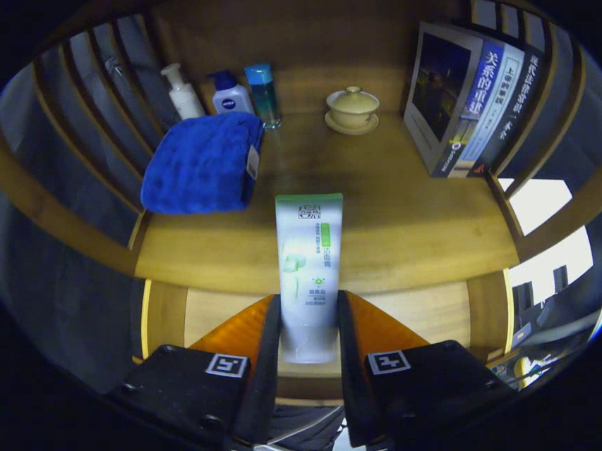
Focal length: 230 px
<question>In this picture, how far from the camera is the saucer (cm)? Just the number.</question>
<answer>37.3</answer>
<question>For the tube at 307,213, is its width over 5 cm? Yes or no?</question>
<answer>no</answer>
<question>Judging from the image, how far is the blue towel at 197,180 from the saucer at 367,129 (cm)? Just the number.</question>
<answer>28.9</answer>
